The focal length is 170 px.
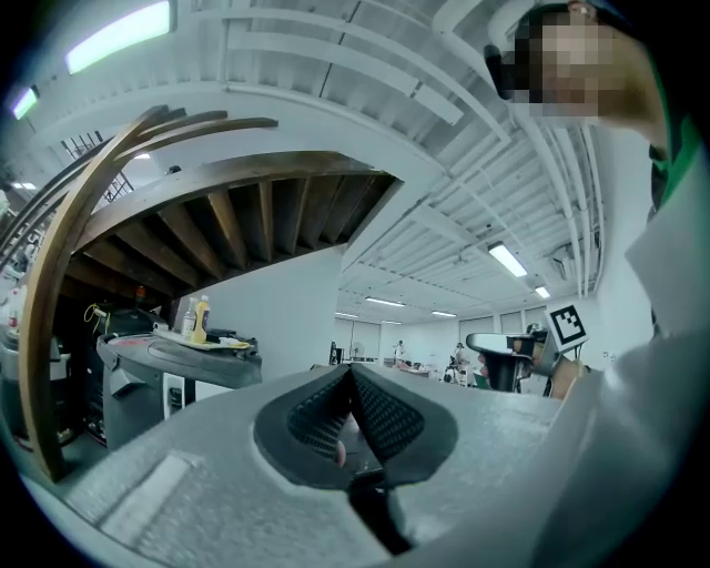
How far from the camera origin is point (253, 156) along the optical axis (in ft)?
2.351

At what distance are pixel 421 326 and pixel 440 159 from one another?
18.787 feet

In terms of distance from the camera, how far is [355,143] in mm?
903

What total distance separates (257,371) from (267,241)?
3.612 feet

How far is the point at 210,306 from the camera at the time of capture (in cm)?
144.3

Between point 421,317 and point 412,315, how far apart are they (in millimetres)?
429

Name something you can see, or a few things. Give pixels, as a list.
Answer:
- high white ceiling (365, 101)

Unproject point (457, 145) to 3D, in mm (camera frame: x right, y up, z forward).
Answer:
(723, 927, 845)

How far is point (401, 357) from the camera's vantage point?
5.448 m

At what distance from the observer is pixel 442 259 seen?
2544 mm

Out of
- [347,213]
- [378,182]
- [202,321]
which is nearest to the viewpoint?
[202,321]

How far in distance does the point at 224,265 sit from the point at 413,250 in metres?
2.524

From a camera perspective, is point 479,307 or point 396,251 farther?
point 479,307

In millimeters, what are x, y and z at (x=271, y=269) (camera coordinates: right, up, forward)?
(-924, 140, 1813)

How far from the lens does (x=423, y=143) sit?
1.033 metres

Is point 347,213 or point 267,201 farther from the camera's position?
point 347,213

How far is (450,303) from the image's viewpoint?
4598 millimetres

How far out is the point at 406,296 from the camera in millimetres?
4434
